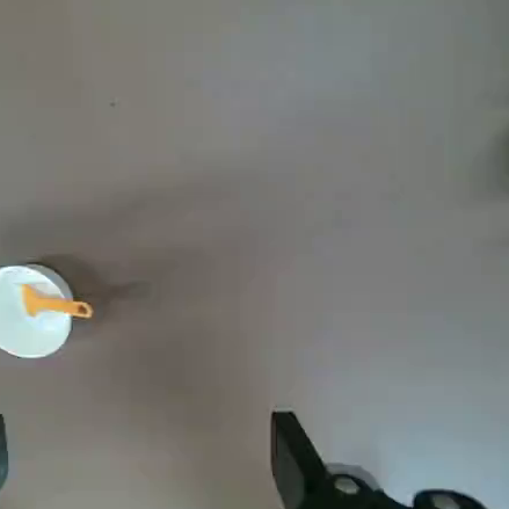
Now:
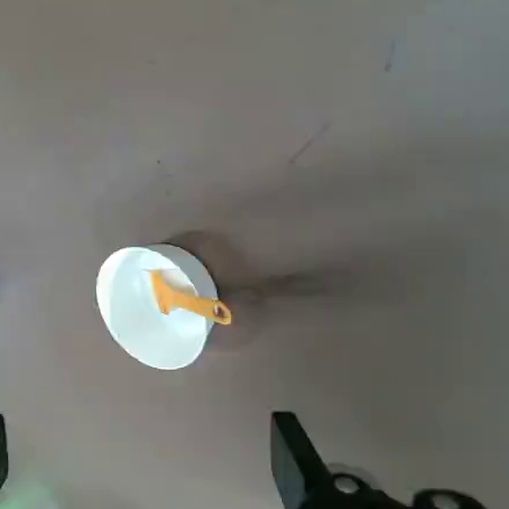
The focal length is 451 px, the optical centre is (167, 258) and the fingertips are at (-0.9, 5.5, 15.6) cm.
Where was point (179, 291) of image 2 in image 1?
[45, 298]
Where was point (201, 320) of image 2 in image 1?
[63, 318]
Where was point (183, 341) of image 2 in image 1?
[48, 336]
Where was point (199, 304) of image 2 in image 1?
[66, 305]
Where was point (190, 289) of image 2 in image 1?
[56, 295]
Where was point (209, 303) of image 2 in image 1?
[74, 303]
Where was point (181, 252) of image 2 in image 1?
[45, 268]
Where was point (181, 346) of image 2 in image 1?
[47, 340]
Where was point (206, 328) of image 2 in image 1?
[70, 323]
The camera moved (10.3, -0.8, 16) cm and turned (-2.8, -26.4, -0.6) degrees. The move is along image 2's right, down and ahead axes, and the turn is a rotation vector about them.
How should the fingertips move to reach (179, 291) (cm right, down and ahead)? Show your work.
Same point in image 1: (45, 298)
Lens distortion: small
Without the rotation = (45, 298) rotated by (2.8, 26.4, 0.6) degrees = (257, 275)
Disparity in x = 257 - 179 = 78 px
Pixels from centre = 257 - 167 = 90 px
Depth = (focal length * move right - pixels from centre * move ahead) / disparity = (451 * 10.3 - 90 * 16) / 78 = (4645.3 - 1440) / 78 = 3205.3 / 78 = 41.1 cm
Right of the camera = (x - centre x) * depth / focal length = (179 - 167) * 41.1 / 451 = 1.1 cm
Down from the camera = (y - centre y) * depth / focal length = (291 - 258) * 41.1 / 451 = 3.0 cm
Offset = (right, down, depth) - fingertips = (1.1, 3.0, 41.1) - (-0.9, 5.5, 15.6) = (2.0, -2.5, 25.5) cm
Between the fingers? no
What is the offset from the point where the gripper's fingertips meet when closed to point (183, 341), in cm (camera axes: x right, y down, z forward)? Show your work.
Same point in image 1: (48, 336)
Lens distortion: small
Without the rotation = (48, 336) rotated by (2.8, 26.4, 0.6) degrees = (259, 312)
Disparity in x = 259 - 183 = 76 px
Pixels from centre = 259 - 167 = 92 px
Depth = (focal length * move right - pixels from centre * move ahead) / disparity = (451 * 10.3 - 92 * 16) / 76 = (4645.3 - 1472) / 76 = 3173.3 / 76 = 41.8 cm
Right of the camera = (x - centre x) * depth / focal length = (183 - 167) * 41.8 / 451 = 1.5 cm
Down from the camera = (y - centre y) * depth / focal length = (341 - 258) * 41.8 / 451 = 7.7 cm
Offset = (right, down, depth) - fingertips = (1.5, 7.7, 41.8) - (-0.9, 5.5, 15.6) = (2.4, 2.2, 26.2) cm
Between the fingers? no
